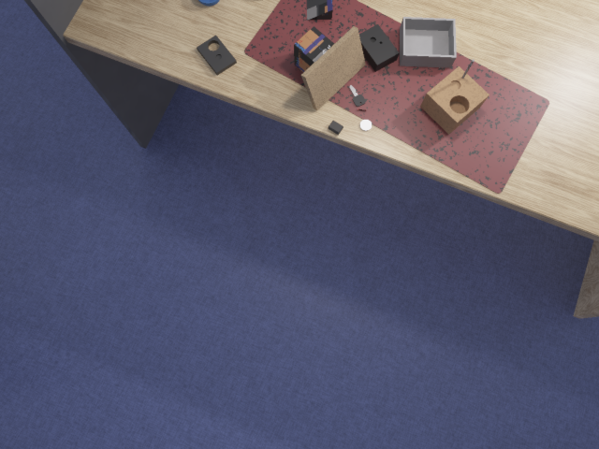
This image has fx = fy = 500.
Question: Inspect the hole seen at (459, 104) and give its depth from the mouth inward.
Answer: approximately 2.5 cm

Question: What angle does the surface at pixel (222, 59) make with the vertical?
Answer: approximately 86°

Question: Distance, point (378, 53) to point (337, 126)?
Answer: approximately 18.3 cm

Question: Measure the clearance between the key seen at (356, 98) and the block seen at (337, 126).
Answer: approximately 5.8 cm

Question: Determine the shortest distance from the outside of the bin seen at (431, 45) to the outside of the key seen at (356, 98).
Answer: approximately 10.9 cm

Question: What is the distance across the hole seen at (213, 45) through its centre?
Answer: approximately 2.6 cm

